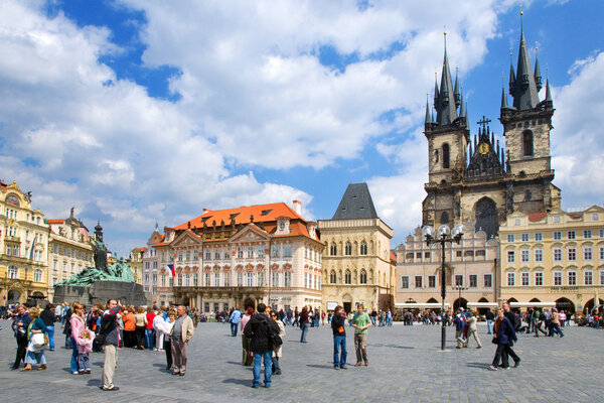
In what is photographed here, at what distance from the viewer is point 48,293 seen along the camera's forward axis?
66.3 metres

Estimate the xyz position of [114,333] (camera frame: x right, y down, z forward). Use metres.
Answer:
(-3.53, 2.49, 10.47)

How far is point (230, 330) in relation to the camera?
32.2 metres

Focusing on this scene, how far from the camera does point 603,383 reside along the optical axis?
11500 mm

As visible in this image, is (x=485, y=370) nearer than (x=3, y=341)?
Yes

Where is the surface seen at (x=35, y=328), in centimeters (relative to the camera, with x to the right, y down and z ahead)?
(-577, 276, 1206)

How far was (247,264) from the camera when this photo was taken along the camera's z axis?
6216 cm

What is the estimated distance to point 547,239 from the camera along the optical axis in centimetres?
5788

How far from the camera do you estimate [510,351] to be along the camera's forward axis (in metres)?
13.4

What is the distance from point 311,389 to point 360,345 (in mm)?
3862

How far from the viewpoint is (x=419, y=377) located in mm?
12250

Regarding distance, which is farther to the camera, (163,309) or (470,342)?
(470,342)

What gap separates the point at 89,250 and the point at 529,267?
186 feet

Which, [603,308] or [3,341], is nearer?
[3,341]

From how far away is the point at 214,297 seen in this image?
203 ft

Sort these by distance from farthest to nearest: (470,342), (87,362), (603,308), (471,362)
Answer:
1. (603,308)
2. (470,342)
3. (471,362)
4. (87,362)

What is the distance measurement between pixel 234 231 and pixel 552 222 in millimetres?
34309

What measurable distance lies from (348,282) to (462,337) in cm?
4167

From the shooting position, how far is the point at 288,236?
59406 millimetres

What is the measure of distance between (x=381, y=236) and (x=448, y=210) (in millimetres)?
14484

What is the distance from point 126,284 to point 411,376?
61.1 feet

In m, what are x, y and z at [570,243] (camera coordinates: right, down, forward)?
(27.37, 4.26, 56.78)

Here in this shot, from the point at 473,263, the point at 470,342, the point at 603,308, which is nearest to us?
the point at 470,342
